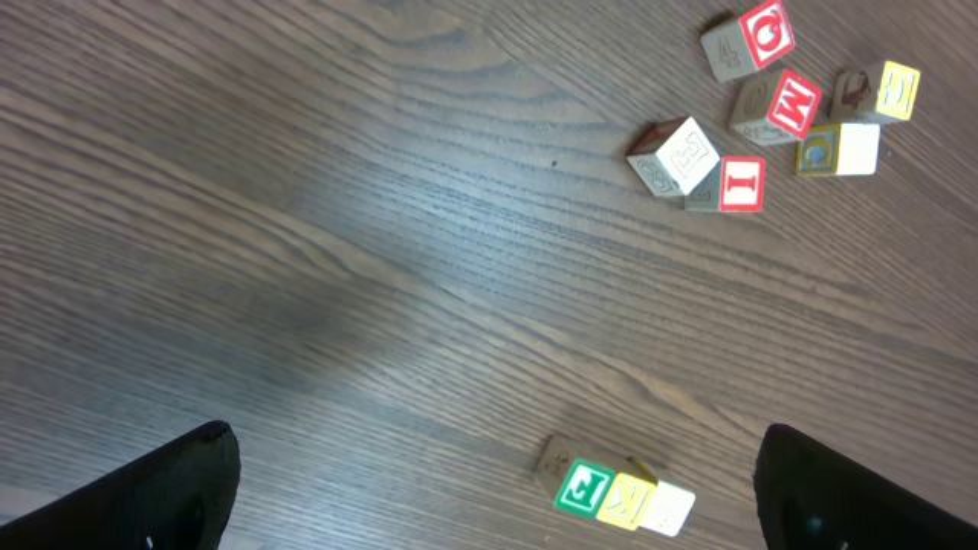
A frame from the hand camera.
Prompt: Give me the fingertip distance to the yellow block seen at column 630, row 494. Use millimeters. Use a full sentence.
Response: The gap from the gripper tips to the yellow block seen at column 630, row 494 is around 221 millimeters.

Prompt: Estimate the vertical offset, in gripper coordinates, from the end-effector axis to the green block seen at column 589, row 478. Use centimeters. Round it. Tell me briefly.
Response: Move the gripper 15 centimeters down.

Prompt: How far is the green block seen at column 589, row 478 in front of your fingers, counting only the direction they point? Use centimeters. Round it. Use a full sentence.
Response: The gripper's remaining advance to be level with the green block seen at column 589, row 478 is 12 centimeters.

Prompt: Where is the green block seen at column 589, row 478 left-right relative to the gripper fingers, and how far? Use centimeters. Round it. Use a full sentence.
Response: The side offset from the fingertips to the green block seen at column 589, row 478 works out to 5 centimeters to the right.

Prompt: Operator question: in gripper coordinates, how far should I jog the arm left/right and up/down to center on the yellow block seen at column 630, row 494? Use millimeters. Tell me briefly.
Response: Move 80 millimeters to the right and 163 millimeters down.

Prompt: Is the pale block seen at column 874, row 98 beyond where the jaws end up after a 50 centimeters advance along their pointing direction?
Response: no

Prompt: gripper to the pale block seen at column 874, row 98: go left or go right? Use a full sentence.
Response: In the photo, the pale block seen at column 874, row 98 is found to the right of the gripper.

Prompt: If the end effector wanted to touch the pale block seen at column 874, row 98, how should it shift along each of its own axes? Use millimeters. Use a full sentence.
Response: The gripper should go 231 millimeters to the right, 38 millimeters up and 242 millimeters forward.

